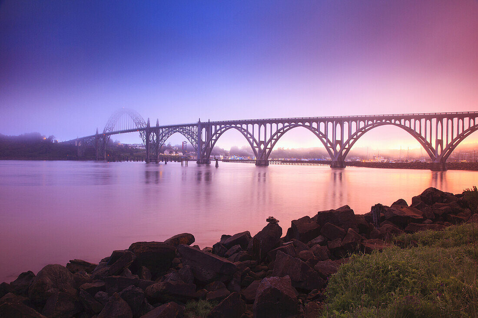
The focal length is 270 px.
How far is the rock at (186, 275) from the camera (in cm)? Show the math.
Edges: (185, 265), (185, 283)
True span ~ 31.4 cm
Apparent span = 283 - 265 = 18 px
Distance = focal length * true span / apparent span = 270 * 31.4 / 18 = 471.0 cm
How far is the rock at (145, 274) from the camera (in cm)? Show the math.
Edges: (144, 266), (144, 280)
True span ~ 25.3 cm
Apparent span = 280 - 266 = 14 px
Distance = focal length * true span / apparent span = 270 * 25.3 / 14 = 487.9 cm
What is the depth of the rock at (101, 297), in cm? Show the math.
Edges: (96, 293), (107, 301)
True span ~ 21.6 cm
Apparent span = sqrt((107 - 96)**2 + (301 - 293)**2) = 14 px
Distance = focal length * true span / apparent span = 270 * 21.6 / 14 = 416.6 cm
